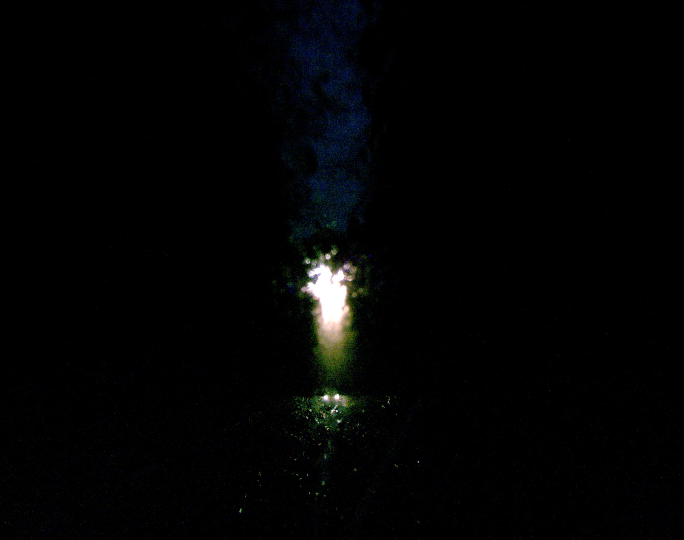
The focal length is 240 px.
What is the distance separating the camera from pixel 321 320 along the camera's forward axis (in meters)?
8.29

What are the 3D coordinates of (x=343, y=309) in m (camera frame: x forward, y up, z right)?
(10.25, -1.57, 0.00)

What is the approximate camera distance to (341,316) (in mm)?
8742

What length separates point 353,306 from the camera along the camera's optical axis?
10923 millimetres

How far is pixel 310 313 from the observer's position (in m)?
9.59

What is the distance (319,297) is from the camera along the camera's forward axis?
15.3 m

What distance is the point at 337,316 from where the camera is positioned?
8735 millimetres

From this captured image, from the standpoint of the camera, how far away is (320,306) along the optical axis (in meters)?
11.6

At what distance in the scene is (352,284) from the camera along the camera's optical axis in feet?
86.3

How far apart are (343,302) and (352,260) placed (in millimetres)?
63012

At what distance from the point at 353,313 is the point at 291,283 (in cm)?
874

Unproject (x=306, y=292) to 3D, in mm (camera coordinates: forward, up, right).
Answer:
(17772, -1497, -2706)

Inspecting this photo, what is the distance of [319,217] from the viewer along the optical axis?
17883 millimetres

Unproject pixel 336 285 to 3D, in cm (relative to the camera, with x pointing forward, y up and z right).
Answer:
(2686, -146, -78)
